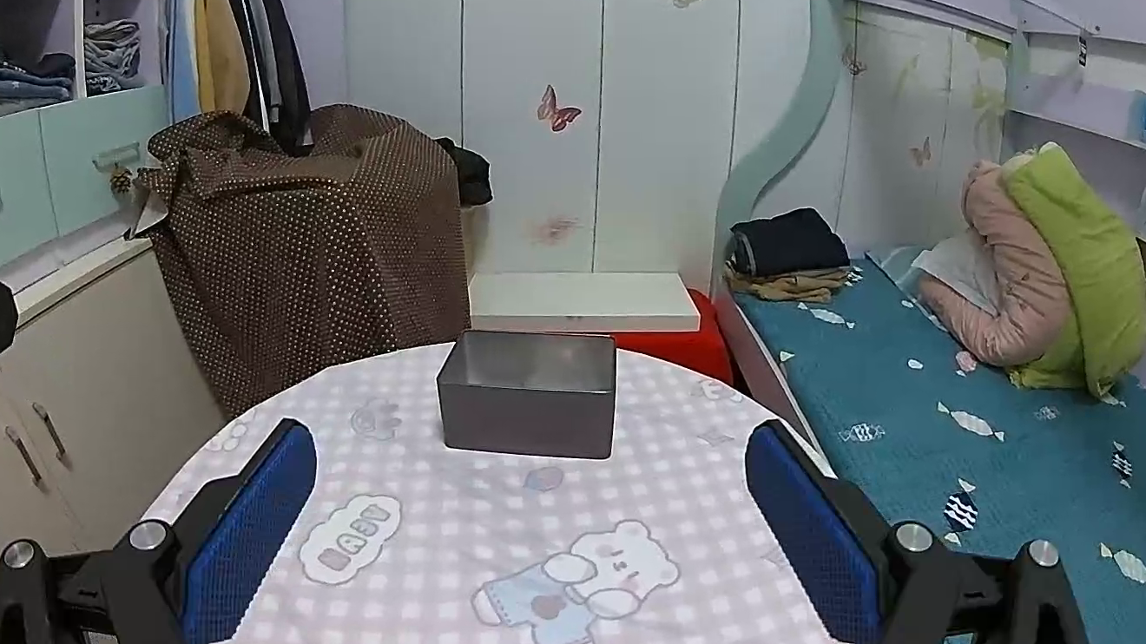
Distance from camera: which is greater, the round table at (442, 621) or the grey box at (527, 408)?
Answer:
grey box
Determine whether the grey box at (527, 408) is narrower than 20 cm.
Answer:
Yes
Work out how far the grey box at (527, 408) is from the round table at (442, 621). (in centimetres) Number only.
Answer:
18.1
